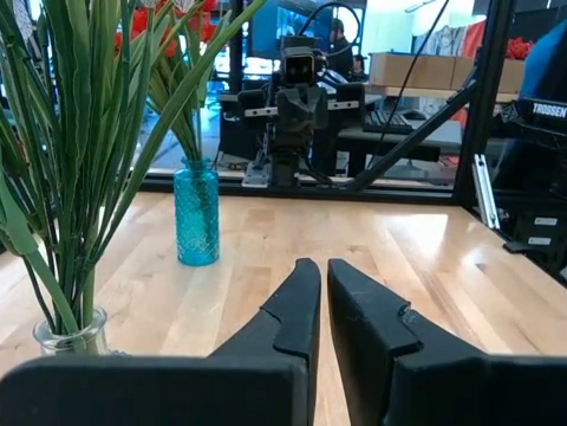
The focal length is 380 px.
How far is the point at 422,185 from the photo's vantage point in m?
0.862

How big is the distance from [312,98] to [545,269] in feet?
1.354

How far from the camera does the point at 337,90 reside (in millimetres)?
577

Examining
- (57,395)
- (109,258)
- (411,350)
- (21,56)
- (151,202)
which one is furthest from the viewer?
(151,202)

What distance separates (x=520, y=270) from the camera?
20.87 inches

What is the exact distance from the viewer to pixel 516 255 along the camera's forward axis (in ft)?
1.890

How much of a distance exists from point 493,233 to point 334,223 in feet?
0.904

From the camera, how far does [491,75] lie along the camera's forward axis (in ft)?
2.345

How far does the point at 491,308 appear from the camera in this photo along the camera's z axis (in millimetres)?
436

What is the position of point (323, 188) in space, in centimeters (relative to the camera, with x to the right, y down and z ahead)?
(8.2, -5.0, 79.4)

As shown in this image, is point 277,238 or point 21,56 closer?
point 21,56

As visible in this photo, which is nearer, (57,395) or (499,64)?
(57,395)

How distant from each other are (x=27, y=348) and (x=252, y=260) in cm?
26.1

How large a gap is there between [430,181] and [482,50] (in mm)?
298

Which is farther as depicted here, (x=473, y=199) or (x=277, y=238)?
(x=473, y=199)

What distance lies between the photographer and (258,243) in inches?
22.30

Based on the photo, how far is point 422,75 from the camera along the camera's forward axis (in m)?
2.651

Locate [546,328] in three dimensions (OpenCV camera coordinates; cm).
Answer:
(28.4, 12.4, 40.4)

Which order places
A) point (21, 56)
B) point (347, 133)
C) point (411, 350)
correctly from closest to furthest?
point (411, 350), point (21, 56), point (347, 133)

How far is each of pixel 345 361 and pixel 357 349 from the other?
12 mm

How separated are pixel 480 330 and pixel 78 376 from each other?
43.9cm

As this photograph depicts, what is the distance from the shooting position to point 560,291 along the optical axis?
479mm

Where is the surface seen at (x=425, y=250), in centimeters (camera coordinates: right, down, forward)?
(21.6, 5.7, 57.7)
